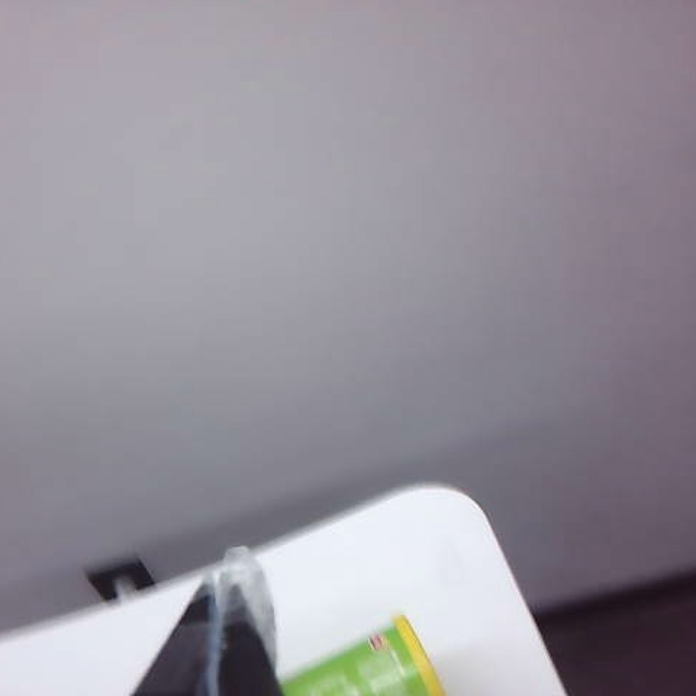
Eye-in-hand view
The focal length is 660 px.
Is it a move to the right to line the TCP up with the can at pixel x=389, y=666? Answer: Yes.
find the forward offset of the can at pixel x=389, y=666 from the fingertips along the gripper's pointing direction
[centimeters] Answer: ~14.0 cm.
